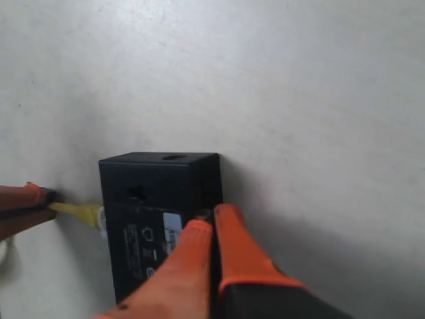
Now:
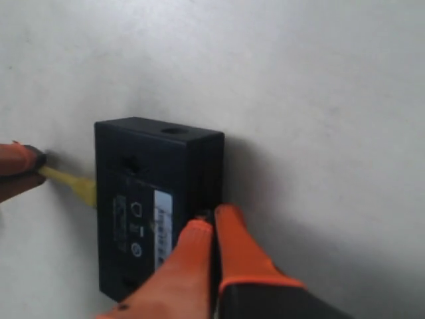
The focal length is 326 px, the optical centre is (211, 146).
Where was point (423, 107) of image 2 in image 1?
[385, 146]
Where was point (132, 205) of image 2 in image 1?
[143, 231]
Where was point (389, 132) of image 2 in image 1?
[358, 168]
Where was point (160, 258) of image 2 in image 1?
hidden
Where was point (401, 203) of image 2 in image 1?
[374, 233]
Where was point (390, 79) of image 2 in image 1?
[354, 121]
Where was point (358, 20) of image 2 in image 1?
[323, 72]
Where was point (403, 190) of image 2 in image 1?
[375, 220]
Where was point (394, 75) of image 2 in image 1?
[357, 118]
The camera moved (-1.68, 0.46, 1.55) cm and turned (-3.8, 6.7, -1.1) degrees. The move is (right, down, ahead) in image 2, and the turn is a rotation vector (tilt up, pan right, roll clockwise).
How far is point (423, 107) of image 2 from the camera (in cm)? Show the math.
Same point in image 1: (385, 146)
Lens distortion: small
With the camera's turn undone = (385, 146) rotated by (3.8, -6.7, 1.1) degrees = (339, 128)
Parallax in x = 339 - 423 = -84 px
Pixels from centre = 339 - 211 = 128 px
Depth = (focal length * move right - pixels from centre * move ahead) / parallax = (326 * (-1.68) - 128 * 1.55) / (-84) = (-547.68 - 198.4) / (-84) = -746.08 / (-84) = 8.9 cm
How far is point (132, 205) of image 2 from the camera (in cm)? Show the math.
Same point in image 1: (143, 231)
Lens distortion: small
With the camera's turn undone = (143, 231) rotated by (3.8, -6.7, 1.1) degrees = (102, 209)
Parallax in x = 102 - 132 = -30 px
Pixels from centre = 102 - 211 = -109 px
Depth = (focal length * move right - pixels from centre * move ahead) / parallax = (326 * (-1.68) - (-109) * 1.55) / (-30) = (-547.68 - (-168.95)) / (-30) = -378.73 / (-30) = 12.6 cm
